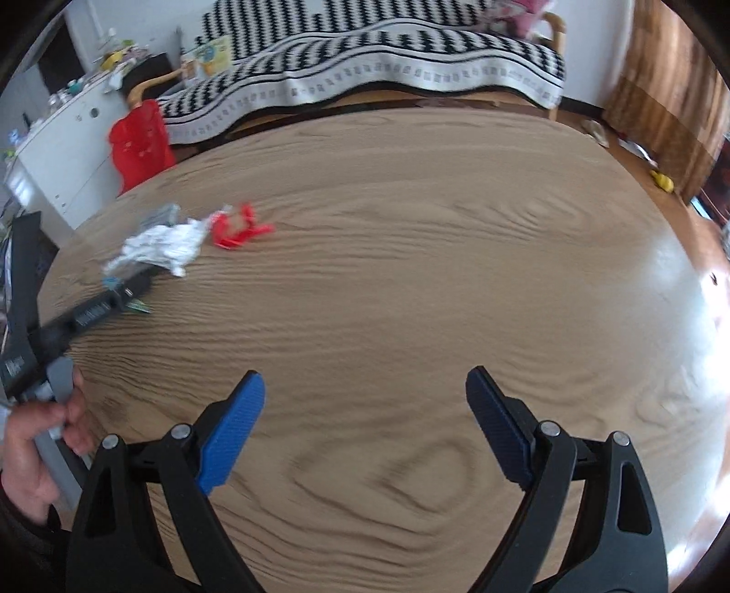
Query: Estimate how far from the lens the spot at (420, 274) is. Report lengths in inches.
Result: 6.8in.
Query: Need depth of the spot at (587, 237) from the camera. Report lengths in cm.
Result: 16.8cm.
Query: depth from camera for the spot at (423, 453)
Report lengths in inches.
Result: 4.8in.
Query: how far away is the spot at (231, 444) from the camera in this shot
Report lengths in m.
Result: 0.073m.
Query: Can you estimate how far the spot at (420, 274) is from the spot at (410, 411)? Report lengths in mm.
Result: 83mm.
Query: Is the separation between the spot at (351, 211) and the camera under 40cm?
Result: Yes.
